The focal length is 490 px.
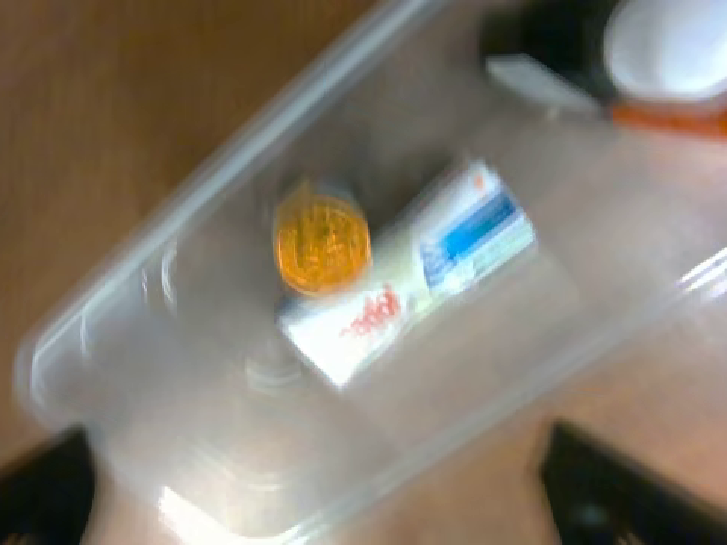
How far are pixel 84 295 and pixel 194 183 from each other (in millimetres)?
90

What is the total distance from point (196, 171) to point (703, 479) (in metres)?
0.380

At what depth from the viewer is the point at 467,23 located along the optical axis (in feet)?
0.750

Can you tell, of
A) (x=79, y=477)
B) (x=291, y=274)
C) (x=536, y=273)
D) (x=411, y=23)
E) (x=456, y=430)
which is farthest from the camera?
(x=456, y=430)

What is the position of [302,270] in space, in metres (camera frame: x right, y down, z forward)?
(-0.026, -0.001, 0.206)

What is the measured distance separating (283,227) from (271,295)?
7.6 centimetres

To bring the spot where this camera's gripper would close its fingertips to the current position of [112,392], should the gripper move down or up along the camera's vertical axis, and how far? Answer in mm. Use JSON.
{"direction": "down", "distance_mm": 37}

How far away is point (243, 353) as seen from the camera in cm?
27.8

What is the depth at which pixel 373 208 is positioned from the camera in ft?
0.836

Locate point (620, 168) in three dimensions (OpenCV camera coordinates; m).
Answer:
(0.131, -0.053, 0.261)

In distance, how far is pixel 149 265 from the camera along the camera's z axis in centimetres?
25.3

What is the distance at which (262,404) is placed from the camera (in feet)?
0.956

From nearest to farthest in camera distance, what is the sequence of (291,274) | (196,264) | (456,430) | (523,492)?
(291,274) → (196,264) → (456,430) → (523,492)

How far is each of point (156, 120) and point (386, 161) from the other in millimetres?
114

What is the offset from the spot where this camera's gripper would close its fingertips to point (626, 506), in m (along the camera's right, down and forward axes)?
(0.044, -0.002, -0.025)

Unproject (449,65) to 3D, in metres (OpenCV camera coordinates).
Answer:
(0.040, -0.097, 0.235)

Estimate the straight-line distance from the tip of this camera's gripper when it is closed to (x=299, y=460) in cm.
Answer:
23.3

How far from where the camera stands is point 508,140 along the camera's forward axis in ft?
0.820

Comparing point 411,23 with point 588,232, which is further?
point 588,232

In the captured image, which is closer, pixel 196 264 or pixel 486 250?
pixel 486 250

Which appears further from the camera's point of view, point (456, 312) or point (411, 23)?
point (456, 312)

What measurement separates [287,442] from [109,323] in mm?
128

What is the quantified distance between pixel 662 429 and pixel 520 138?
0.216 m

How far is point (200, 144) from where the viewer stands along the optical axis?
23.5 cm

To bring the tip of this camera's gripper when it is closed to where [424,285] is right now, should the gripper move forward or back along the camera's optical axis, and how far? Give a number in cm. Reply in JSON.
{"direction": "forward", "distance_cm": 13.2}

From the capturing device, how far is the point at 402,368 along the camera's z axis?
29.2cm

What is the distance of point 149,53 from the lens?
218 millimetres
